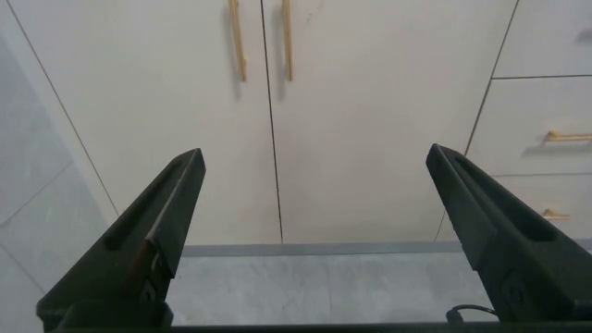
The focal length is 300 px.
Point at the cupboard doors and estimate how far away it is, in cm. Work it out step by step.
Pixel: (370, 111)
Endpoints: (274, 121), (474, 121)
Apparent span = 474 − 274 = 200 px
Real span ≈ 36.6 cm
Distance = focal length × real span ÷ apparent span = 300 × 36.6 ÷ 200 = 54.9 cm
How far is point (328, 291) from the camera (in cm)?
75.2
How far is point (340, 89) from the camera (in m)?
0.52
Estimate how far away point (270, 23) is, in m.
0.46
